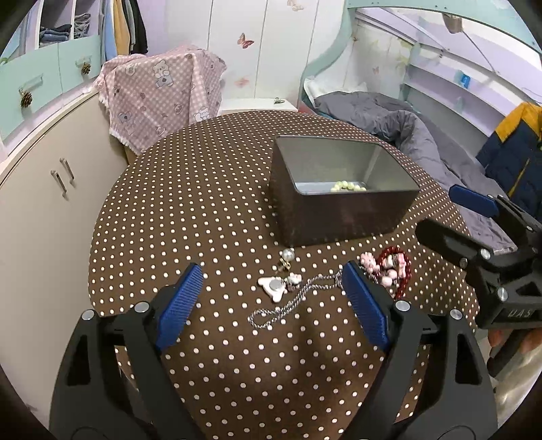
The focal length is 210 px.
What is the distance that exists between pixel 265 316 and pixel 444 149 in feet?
4.640

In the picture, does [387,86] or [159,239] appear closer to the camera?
[159,239]

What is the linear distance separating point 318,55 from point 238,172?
165.8 cm

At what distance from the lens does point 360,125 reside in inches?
44.81

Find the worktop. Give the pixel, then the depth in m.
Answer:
(220, 210), 0.219 m

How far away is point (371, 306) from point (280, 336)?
89mm

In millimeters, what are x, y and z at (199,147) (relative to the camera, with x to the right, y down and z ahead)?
(-114, -98, 307)

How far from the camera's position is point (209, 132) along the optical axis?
345 millimetres

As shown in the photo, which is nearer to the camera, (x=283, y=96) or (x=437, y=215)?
(x=437, y=215)

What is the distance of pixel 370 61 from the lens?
1.388 m

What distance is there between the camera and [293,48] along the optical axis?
1.266 metres

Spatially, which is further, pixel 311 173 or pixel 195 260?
pixel 311 173

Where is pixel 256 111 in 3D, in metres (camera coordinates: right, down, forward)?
(-0.033, -0.218, 0.435)

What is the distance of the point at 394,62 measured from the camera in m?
1.385

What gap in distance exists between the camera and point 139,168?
25.8 cm

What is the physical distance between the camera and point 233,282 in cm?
16.4

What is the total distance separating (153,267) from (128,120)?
0.957 meters

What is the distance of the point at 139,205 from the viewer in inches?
8.21
